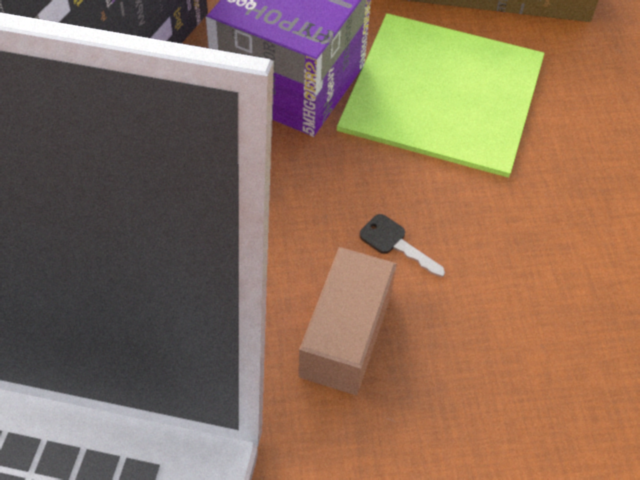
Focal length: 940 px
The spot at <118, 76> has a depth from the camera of 295 mm.
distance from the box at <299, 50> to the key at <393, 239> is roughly 115 mm
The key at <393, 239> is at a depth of 515 mm.
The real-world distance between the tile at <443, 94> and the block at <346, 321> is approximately 191 mm.
